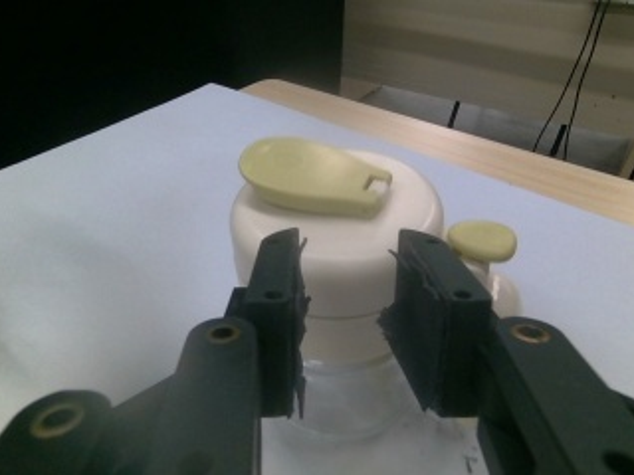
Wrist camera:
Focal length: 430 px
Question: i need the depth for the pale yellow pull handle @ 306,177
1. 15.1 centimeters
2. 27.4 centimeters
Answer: 1.

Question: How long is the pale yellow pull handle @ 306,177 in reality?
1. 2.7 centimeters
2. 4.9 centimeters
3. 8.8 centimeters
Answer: 2.

